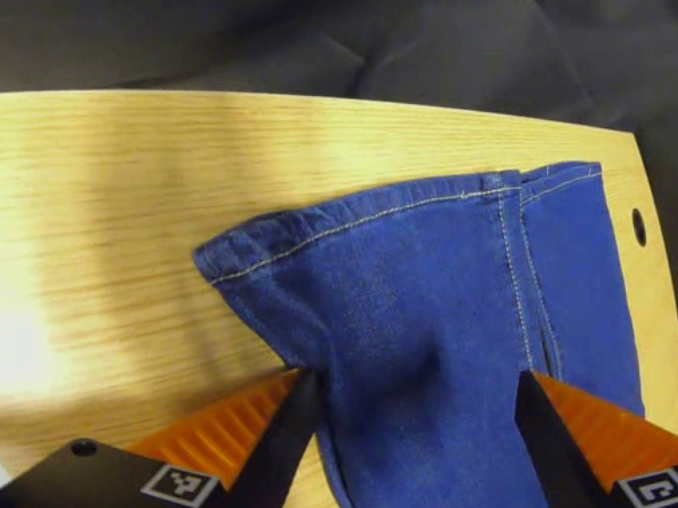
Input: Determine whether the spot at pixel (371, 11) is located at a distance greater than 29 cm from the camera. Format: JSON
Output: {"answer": true}
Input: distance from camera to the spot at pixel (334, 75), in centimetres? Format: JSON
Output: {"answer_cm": 78.5}
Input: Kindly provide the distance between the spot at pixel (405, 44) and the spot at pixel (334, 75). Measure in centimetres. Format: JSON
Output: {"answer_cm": 17.6}
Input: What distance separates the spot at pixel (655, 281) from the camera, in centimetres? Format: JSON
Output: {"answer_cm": 49.4}
